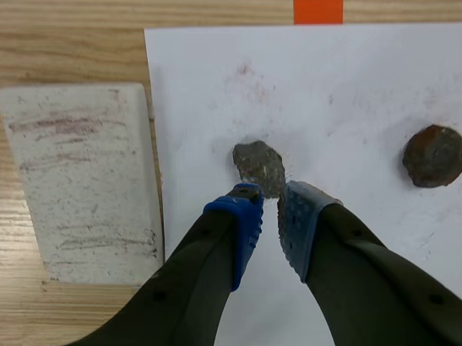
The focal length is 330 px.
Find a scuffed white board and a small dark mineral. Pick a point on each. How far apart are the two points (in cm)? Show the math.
Scuffed white board: at (80, 137), depth ≈ 14.2 cm
Small dark mineral: at (435, 150), depth ≈ 13.8 cm
Gap in the image plane ≈ 15.0 cm
Depth gap = 14.2 - 13.8 = 0.4 cm
Total distance = √(gap in the image plane² + depth gap²) = √(15.0² + 0.4²) = 15.0 cm
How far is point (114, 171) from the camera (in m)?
0.148
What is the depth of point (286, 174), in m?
0.159
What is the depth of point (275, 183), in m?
0.179
